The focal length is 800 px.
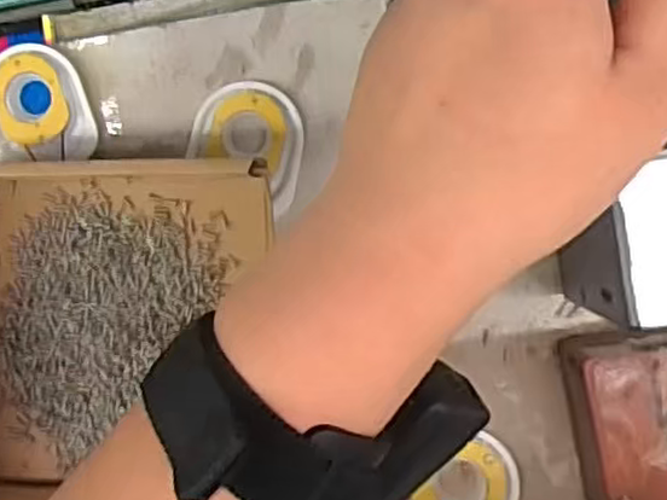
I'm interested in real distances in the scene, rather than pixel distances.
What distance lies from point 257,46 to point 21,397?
18.9 centimetres

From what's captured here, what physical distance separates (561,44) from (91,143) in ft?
0.734

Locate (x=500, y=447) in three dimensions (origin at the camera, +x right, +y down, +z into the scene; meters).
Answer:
(0.066, 0.080, 0.357)

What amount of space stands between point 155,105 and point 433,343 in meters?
0.199

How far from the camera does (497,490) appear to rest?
0.356 m

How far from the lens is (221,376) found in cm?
18.4

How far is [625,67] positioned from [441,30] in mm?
38

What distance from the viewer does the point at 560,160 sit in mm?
178

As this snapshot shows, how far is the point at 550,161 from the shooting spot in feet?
0.579

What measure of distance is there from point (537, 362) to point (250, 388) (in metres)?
0.202

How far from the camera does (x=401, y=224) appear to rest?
186 millimetres

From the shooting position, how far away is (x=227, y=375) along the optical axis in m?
0.185

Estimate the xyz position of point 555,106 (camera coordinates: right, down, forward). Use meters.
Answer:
(0.045, -0.030, 0.174)

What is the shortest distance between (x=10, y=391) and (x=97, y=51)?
0.518 feet

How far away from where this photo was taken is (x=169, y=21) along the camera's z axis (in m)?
0.332

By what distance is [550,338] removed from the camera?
1.168ft

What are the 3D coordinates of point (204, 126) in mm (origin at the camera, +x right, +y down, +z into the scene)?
(-56, -54, 336)

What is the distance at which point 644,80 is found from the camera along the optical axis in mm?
177
